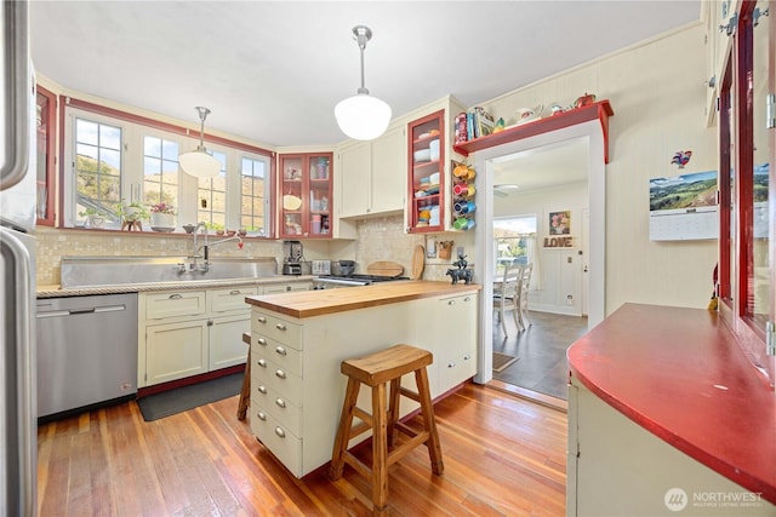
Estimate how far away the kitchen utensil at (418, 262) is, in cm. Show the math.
Edges: (420, 244), (417, 280)
True span ≈ 35.8 cm
Span in pixels = √((420 − 417)² + (280 − 244)²) = 36 px
Focal length ≈ 300 px
Depth = focal length × true span ÷ span in pixels = 300 × 35.8 ÷ 36 = 298.3 cm
